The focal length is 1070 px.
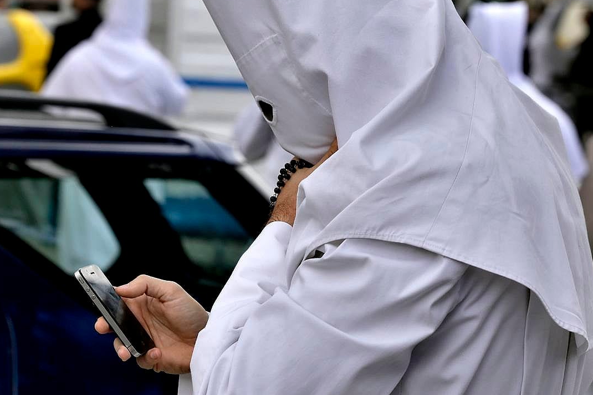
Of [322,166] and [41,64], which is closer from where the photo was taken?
[322,166]

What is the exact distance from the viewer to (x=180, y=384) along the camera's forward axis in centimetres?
168

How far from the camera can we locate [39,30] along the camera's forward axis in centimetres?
1141

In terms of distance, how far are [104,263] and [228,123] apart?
11.1 metres

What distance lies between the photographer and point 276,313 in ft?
4.63

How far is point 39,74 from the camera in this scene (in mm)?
11195

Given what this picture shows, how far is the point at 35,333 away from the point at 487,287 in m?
1.34

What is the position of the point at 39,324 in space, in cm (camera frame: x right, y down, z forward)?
(-59, 29, 248)

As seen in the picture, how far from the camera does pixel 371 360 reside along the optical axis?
4.50 ft

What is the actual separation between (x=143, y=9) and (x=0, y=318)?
438 centimetres

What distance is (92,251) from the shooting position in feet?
11.0

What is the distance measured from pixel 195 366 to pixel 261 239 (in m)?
0.23

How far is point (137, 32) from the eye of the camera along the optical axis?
6484mm

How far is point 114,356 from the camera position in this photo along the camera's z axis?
2547 millimetres

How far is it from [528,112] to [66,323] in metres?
1.28

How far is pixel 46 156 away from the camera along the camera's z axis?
2695mm

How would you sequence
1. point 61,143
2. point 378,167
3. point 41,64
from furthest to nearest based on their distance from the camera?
point 41,64 → point 61,143 → point 378,167

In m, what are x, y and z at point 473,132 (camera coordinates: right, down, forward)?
(0.24, -0.09, 1.45)

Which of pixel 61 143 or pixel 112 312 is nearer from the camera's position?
pixel 112 312

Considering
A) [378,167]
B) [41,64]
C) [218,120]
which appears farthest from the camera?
[218,120]

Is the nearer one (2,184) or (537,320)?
(537,320)

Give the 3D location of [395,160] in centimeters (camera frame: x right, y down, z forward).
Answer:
(13, -5, 141)

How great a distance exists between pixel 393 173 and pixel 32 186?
67.3 inches
